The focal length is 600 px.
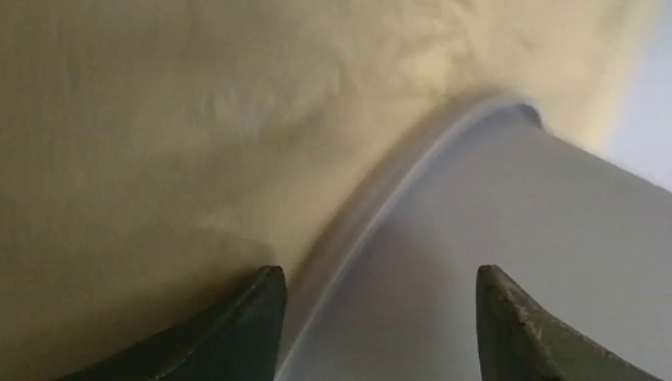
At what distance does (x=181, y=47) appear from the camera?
0.104m

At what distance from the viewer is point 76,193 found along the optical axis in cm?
10.0

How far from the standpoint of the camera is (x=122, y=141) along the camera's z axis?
0.338 feet

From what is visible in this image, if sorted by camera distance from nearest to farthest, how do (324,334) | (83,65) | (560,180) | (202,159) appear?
(83,65) → (202,159) → (324,334) → (560,180)

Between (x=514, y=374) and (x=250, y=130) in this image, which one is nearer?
(x=514, y=374)

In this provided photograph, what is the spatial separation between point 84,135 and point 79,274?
2.5 centimetres

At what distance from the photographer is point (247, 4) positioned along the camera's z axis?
110mm

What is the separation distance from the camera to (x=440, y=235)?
0.561 feet

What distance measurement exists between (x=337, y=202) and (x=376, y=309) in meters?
0.031

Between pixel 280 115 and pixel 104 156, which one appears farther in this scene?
pixel 280 115

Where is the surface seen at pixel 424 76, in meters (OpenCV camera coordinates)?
(0.026, -0.034, 0.175)

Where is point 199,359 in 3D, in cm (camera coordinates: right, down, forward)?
(-2.0, 2.5, 9.0)

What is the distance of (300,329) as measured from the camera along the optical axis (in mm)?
157

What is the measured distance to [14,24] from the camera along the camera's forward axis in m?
0.083

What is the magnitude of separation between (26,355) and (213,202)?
41 millimetres

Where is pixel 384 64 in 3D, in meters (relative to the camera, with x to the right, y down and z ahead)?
(0.013, -0.033, 0.154)

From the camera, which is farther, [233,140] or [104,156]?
[233,140]

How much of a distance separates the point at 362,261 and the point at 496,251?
0.125 feet

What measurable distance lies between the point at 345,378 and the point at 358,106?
69 mm

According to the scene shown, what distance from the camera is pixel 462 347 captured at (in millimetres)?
155

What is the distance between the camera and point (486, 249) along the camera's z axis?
0.167 meters

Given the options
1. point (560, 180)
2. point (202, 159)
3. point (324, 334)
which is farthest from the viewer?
point (560, 180)

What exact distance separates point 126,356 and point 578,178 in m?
0.149
